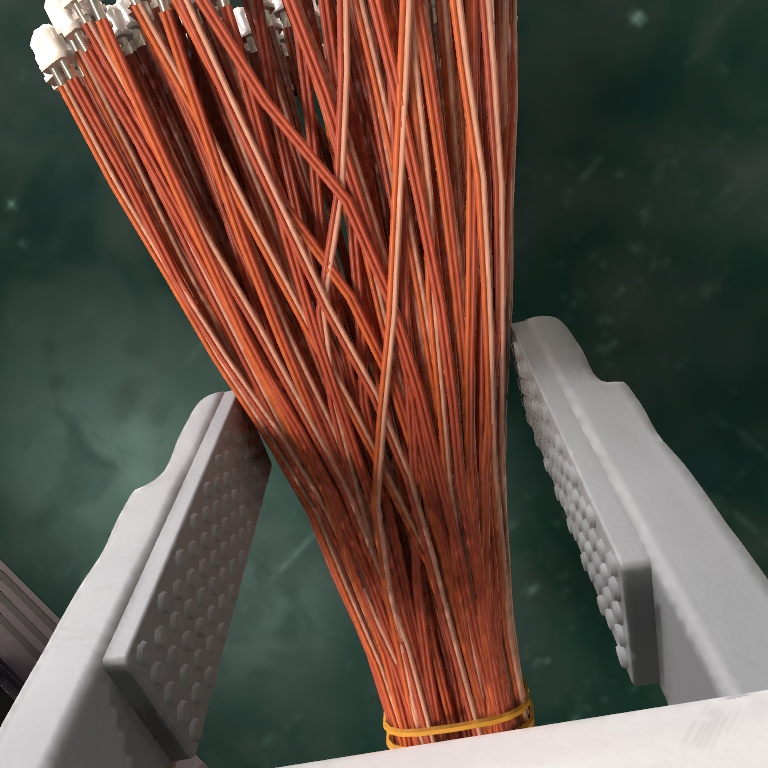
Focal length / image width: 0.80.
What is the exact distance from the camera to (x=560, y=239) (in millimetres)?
224

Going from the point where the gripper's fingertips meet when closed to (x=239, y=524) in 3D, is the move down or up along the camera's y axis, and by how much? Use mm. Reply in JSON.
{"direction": "down", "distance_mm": 28}

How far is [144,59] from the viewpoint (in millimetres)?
117

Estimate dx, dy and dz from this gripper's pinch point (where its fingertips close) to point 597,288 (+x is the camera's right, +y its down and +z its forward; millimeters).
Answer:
(77, -34, 78)

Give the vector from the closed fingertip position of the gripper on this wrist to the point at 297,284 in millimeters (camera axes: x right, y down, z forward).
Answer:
(-16, -18, -31)

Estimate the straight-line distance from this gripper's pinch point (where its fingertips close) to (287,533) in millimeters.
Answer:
117

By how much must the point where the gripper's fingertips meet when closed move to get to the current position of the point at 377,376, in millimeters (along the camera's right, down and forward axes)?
(-1, -1, -22)

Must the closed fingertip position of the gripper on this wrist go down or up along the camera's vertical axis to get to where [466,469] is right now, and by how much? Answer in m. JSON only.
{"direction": "down", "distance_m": 0.018}

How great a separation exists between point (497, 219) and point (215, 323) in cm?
5.8

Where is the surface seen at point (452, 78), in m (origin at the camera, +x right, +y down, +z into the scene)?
(0.012, -0.053, 0.108)

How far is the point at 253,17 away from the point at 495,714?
0.147 meters

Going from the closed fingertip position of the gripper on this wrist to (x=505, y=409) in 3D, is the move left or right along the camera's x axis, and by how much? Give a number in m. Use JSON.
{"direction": "right", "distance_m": 0.026}

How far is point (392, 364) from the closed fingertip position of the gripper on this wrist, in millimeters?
25

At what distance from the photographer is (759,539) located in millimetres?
221

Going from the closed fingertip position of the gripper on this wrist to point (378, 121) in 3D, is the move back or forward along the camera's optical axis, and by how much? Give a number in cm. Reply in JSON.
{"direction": "back", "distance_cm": 3.7}

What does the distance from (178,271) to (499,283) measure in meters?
0.062

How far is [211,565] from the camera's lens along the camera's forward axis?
0.105m

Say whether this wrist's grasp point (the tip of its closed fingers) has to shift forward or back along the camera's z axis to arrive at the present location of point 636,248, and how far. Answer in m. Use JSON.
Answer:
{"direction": "forward", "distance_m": 0.075}

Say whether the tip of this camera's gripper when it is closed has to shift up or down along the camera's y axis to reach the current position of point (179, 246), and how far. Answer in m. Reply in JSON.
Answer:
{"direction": "up", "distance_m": 0.026}

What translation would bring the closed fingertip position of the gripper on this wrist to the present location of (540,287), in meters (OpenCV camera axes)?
(0.057, -0.035, 0.080)
